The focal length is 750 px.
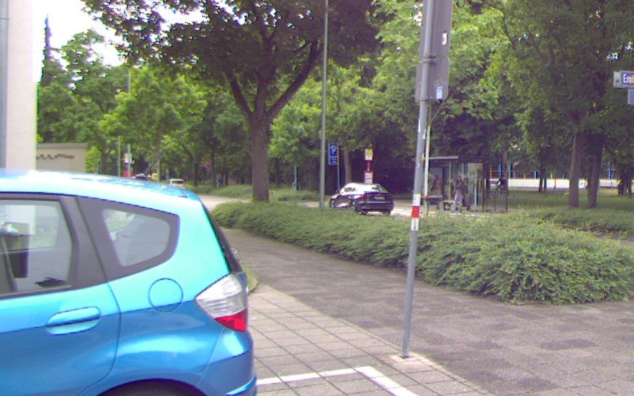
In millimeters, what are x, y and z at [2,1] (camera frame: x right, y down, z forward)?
(-4358, -2691, 11706)

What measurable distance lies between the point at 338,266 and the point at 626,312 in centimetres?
487

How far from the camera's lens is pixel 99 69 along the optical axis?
263ft

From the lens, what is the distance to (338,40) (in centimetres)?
2349

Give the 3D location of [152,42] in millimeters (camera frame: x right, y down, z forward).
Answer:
(-5531, -5219, 27711)

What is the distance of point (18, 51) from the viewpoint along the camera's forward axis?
11778mm

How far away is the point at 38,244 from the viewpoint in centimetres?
488

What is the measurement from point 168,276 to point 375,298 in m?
5.49

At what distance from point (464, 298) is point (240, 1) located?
687 inches

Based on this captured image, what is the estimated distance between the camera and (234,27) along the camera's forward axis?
22.9 meters

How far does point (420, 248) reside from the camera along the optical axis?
11149mm

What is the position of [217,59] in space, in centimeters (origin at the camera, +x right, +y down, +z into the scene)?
(-287, -402, 2358)

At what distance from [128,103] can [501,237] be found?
3913 cm

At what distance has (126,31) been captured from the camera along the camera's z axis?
26.1 m

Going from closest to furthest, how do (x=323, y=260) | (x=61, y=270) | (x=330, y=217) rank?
1. (x=61, y=270)
2. (x=323, y=260)
3. (x=330, y=217)

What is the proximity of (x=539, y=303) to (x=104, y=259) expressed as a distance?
6338mm

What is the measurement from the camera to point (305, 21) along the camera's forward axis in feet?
76.8

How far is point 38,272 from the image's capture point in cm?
484

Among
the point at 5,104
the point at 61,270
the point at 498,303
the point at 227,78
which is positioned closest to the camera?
the point at 61,270

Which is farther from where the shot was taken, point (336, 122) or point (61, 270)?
point (336, 122)

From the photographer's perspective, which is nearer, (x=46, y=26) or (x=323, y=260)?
(x=323, y=260)

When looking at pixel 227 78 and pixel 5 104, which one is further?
pixel 227 78

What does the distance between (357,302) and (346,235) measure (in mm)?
5288
